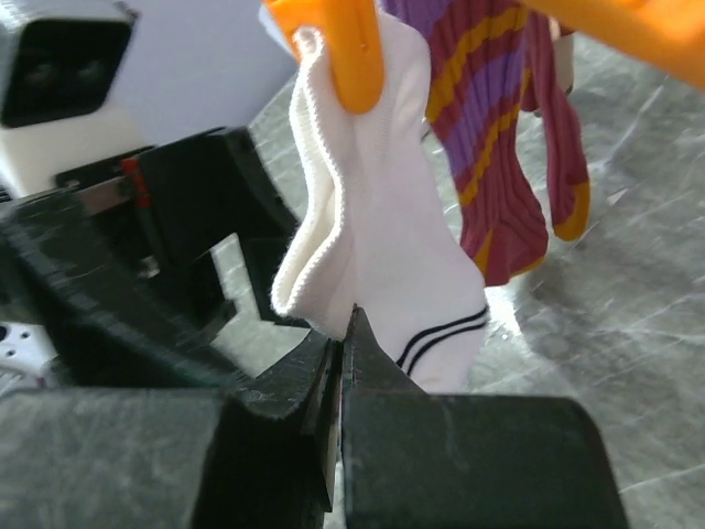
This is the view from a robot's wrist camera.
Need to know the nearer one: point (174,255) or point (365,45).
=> Point (365,45).
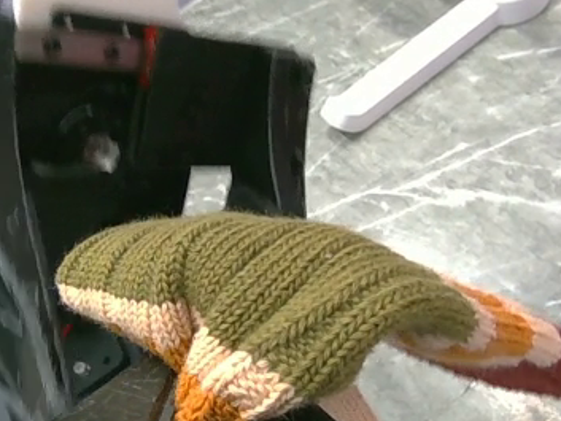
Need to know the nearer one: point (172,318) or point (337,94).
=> Point (172,318).
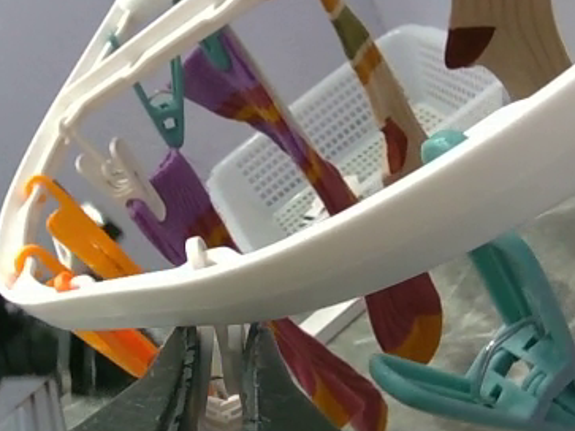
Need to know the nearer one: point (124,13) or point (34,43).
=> Point (124,13).
